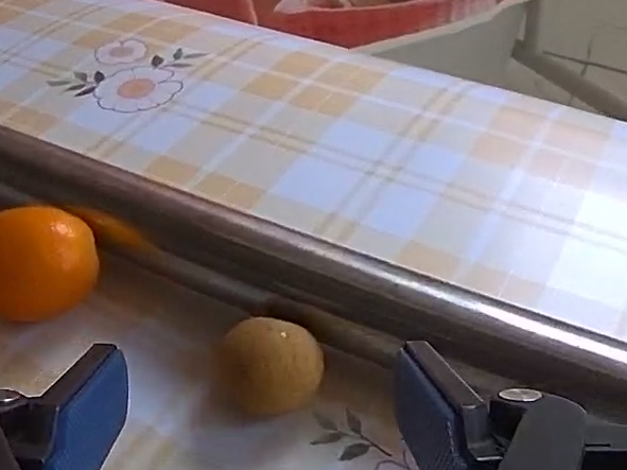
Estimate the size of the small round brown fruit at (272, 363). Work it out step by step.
Physical span ~ 2.7 cm
Edges: (224, 388), (316, 342)
Span in pixels = sqrt((316 - 224)**2 + (388 - 342)**2) = 103 px
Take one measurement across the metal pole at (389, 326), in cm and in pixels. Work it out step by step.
Physical span ~ 2.5 cm
Edges: (378, 360), (409, 271)
Span in pixels = sqrt((409 - 378)**2 + (360 - 271)**2) = 94 px
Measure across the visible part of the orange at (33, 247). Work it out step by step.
Physical span ~ 3.4 cm
Edges: (33, 206), (33, 320)
Span in pixels = 320 - 206 = 114 px
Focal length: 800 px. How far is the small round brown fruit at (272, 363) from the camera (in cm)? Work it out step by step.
Depth = focal length * physical span / span in pixels = 800 * 2.7 / 103 = 21.0 cm
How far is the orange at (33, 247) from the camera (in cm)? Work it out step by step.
Depth = focal length * physical span / span in pixels = 800 * 3.4 / 114 = 23.9 cm
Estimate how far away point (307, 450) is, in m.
0.20
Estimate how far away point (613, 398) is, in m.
0.17
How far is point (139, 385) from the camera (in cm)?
21.7
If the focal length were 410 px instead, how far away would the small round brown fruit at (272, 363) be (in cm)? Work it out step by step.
Depth = focal length * physical span / span in pixels = 410 * 2.7 / 103 = 10.7 cm
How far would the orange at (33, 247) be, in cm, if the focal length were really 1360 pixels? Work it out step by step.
Depth = focal length * physical span / span in pixels = 1360 * 3.4 / 114 = 40.6 cm
